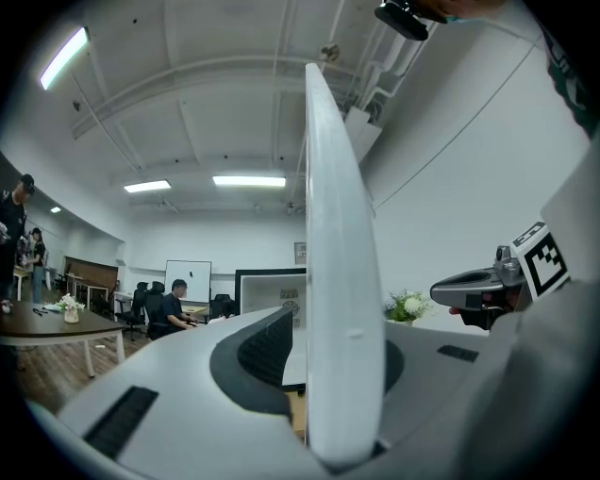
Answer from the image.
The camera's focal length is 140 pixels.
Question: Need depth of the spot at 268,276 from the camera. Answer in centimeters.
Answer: 51.5 cm

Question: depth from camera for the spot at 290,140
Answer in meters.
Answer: 2.197 m

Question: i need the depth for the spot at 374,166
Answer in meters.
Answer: 2.038 m

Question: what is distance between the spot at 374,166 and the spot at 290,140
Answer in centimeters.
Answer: 151.0 cm

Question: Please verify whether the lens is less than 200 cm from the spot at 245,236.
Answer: no

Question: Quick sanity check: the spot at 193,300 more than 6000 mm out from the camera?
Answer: no

